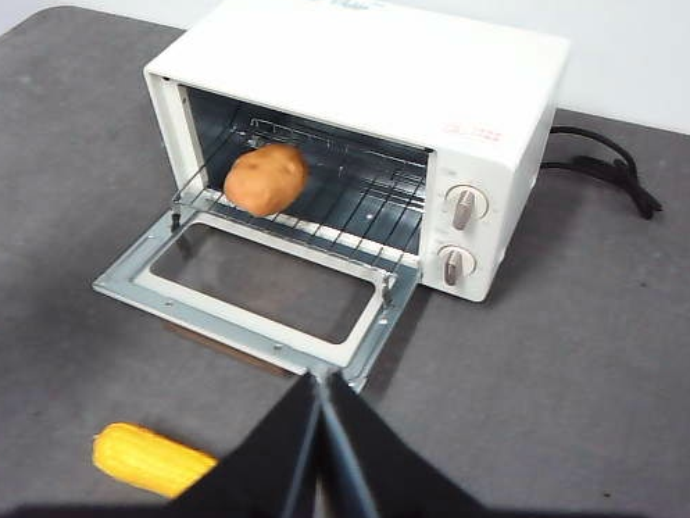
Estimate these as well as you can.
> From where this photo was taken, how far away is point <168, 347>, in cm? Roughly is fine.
63 cm
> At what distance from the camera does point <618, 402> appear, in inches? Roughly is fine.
23 in
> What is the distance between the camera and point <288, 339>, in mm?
575 mm
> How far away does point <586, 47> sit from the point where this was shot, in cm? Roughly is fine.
82 cm
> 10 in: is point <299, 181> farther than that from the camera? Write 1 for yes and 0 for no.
1
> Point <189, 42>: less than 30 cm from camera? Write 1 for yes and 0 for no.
0
